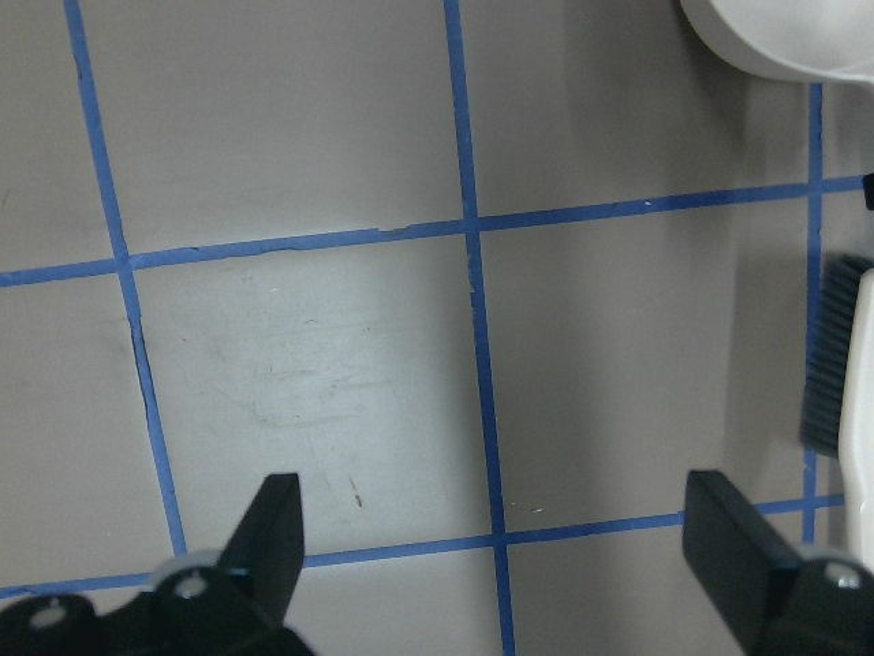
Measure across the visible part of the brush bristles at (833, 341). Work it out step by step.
True size ≈ 14.5 cm
Edge pixels: (812, 449), (850, 255)
Size in the image = √((850 - 812)² + (449 - 255)²) = 198 px
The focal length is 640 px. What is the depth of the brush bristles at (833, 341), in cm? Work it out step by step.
Depth = focal length · true size / size in the image = 640 · 14.5 / 198 = 46.9 cm
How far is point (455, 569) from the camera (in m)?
0.488
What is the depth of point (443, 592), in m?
0.492
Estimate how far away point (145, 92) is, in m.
0.413
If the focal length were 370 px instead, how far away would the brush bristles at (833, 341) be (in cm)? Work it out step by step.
Depth = focal length · true size / size in the image = 370 · 14.5 / 198 = 27.1 cm
